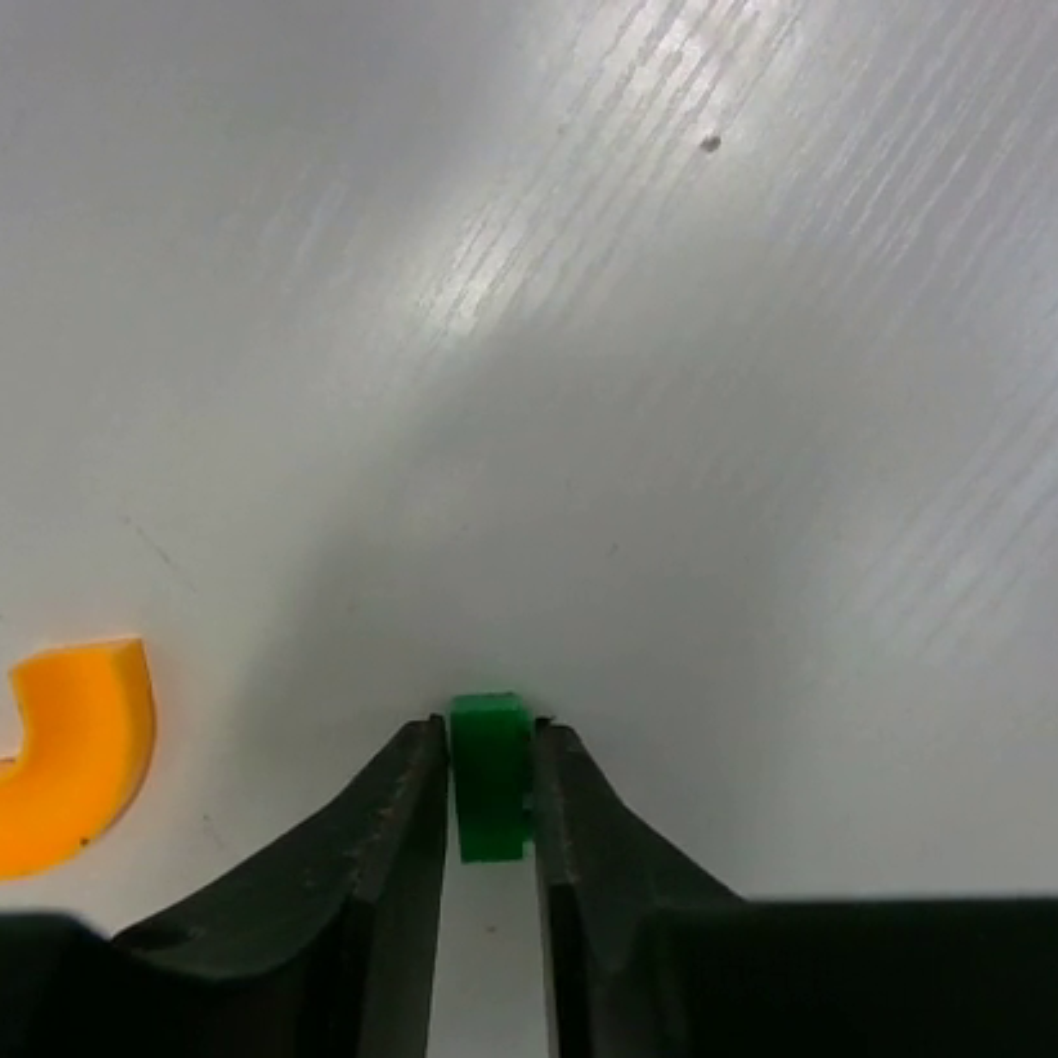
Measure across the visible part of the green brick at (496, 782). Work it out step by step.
True size ~ 2.5 cm
Opposite edges: (488, 693), (503, 859)
Apparent size = sqrt((503 - 488)**2 + (859 - 693)**2) = 167 px
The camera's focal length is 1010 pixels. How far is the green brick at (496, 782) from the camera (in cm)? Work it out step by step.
Depth = focal length * true size / apparent size = 1010 * 2.5 / 167 = 15.1 cm
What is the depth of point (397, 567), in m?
0.139
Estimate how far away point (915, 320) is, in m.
0.131
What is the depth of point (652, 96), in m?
0.125
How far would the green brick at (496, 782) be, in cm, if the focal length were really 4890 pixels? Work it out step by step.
Depth = focal length * true size / apparent size = 4890 * 2.5 / 167 = 73.2 cm
